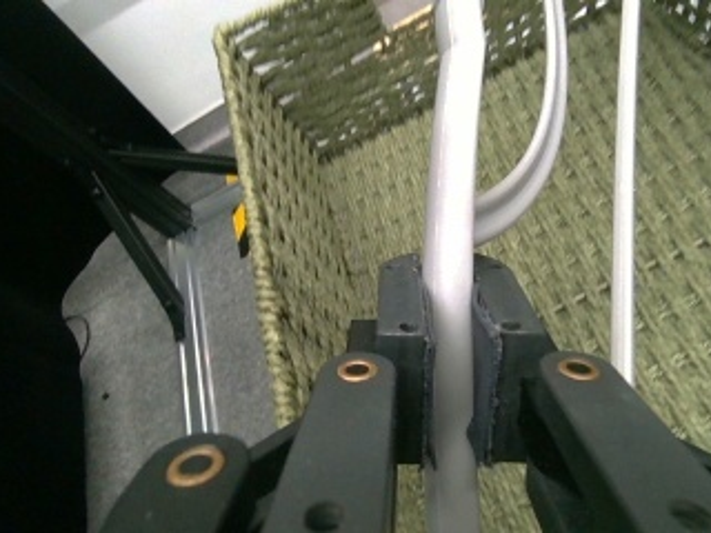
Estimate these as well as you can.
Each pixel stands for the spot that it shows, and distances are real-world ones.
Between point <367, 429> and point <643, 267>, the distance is 8.8 in.
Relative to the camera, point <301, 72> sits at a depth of 12.1 in.
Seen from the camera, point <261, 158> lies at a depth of 9.4 in.
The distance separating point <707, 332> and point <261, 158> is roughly 8.8 in.
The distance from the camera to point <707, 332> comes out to 8.1 in.
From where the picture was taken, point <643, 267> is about 9.1 in away.
